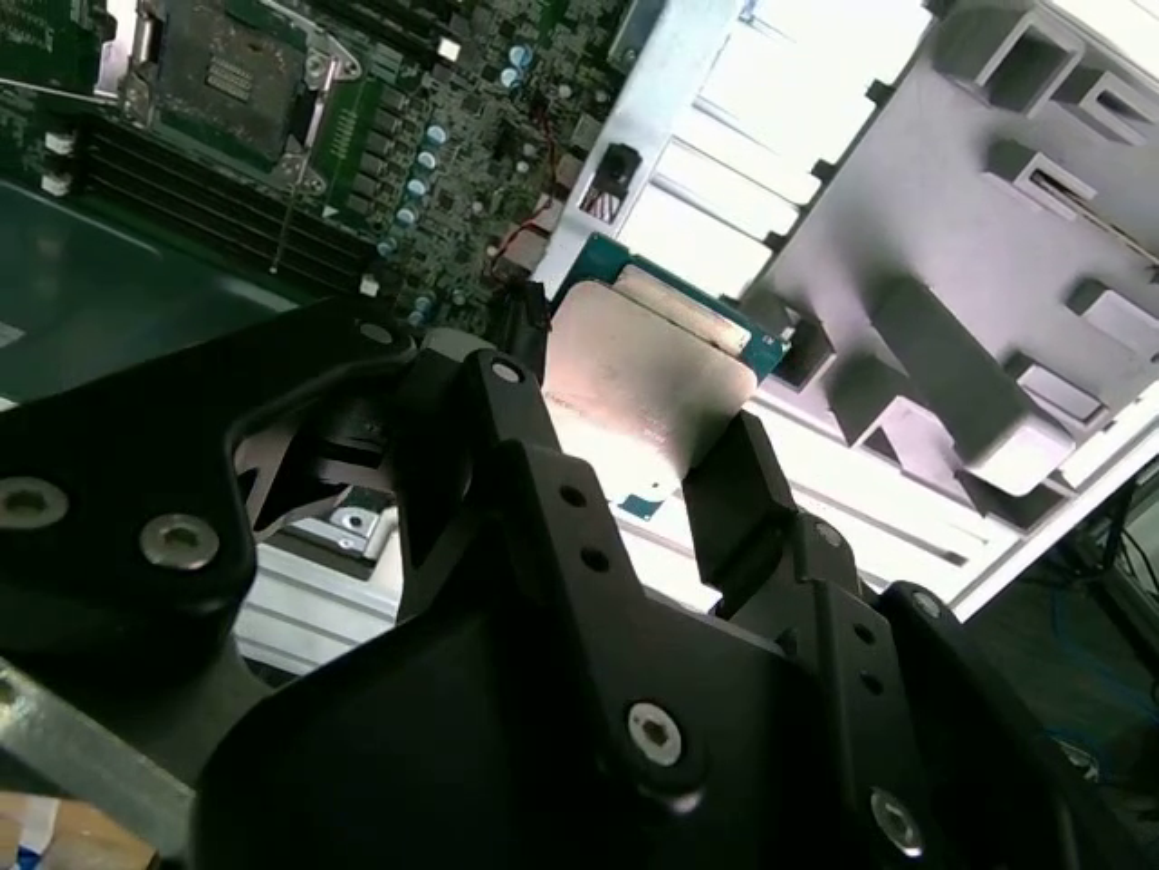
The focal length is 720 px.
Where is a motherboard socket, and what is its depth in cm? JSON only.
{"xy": [227, 82], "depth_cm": 31.4}
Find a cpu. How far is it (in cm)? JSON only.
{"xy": [643, 354], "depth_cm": 14.3}
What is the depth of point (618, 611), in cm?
7.5
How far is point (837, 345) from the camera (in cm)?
38.5
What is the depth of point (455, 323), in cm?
37.3
